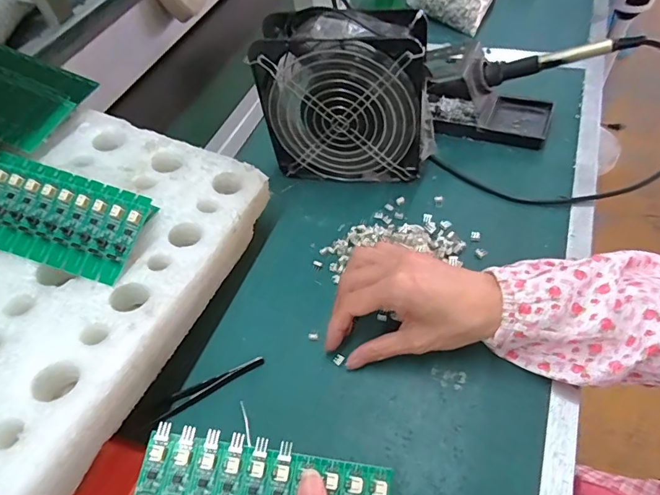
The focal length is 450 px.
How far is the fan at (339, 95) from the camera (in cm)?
42.8
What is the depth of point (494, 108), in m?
0.448
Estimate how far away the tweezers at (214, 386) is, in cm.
35.2
